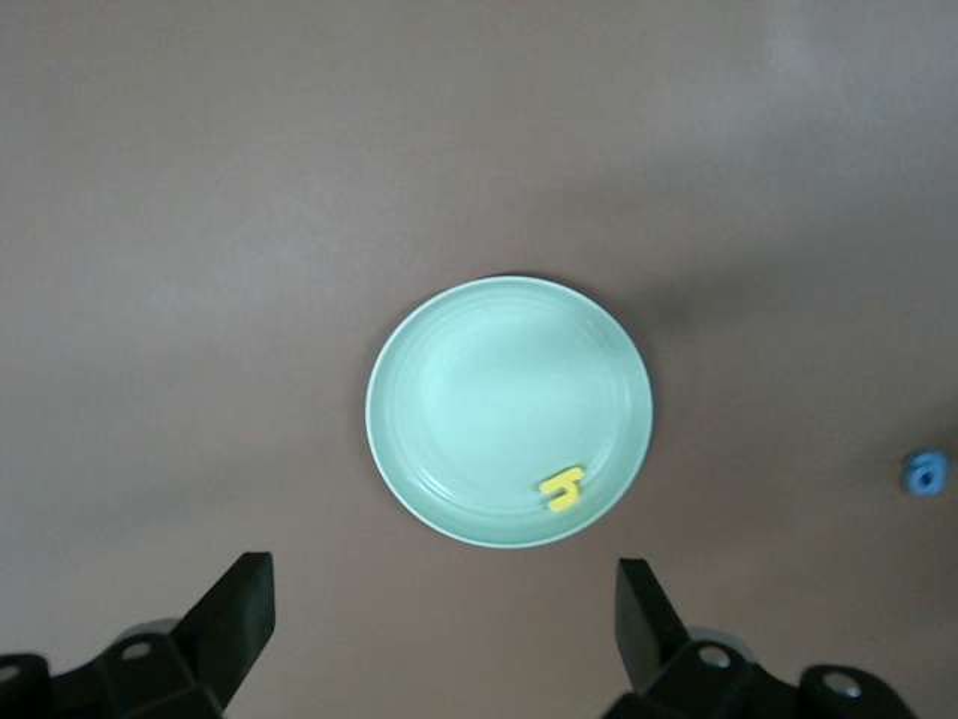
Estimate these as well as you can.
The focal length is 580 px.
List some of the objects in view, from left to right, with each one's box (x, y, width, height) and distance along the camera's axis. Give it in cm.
turquoise plate: [365, 277, 288, 271], 42.6 cm
yellow plastic letter: [539, 466, 45, 46], 43.0 cm

